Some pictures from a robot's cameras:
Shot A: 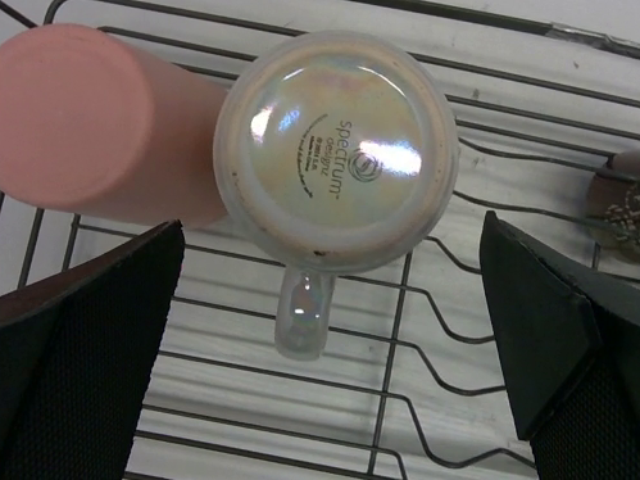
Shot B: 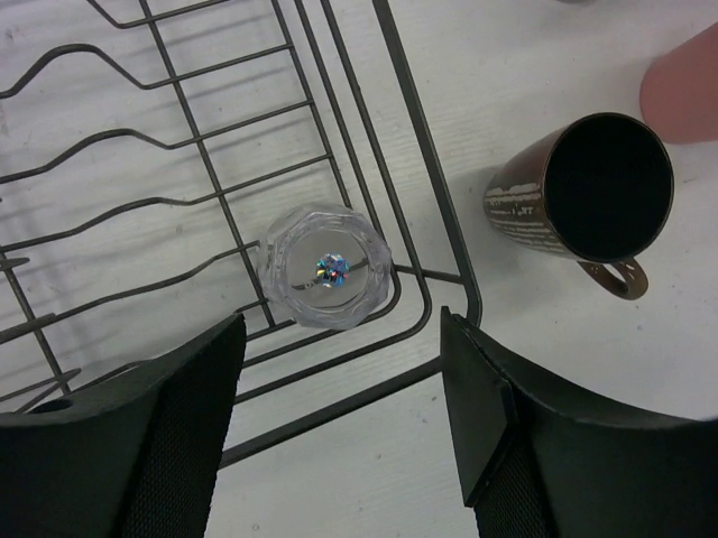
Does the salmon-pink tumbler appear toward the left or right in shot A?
Left
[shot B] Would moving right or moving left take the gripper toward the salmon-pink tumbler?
Right
